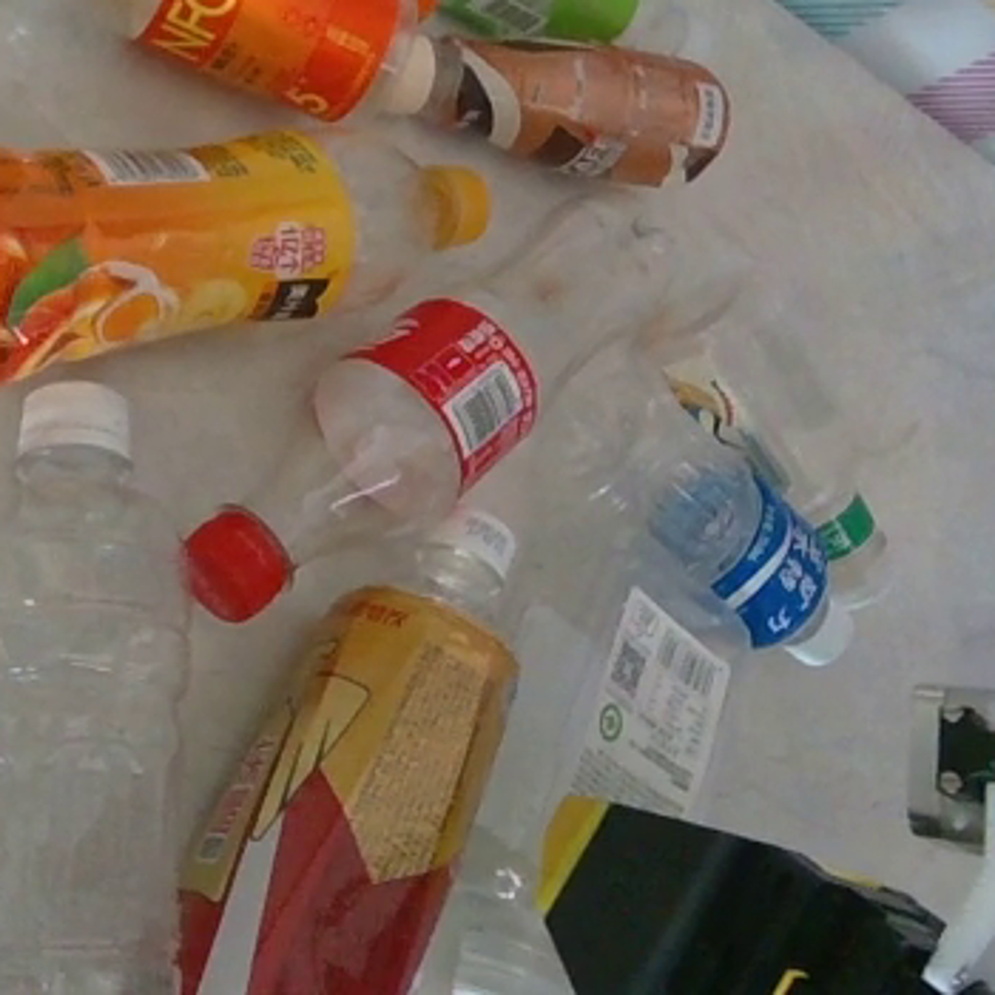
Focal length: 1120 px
Looking at the gripper, is the white label at (649, 740) off to its left or its right? -> Right, that's it.
is the bottle at (24, 262) left of the jaws
Write 1 for yes and 0 for no. -> 1
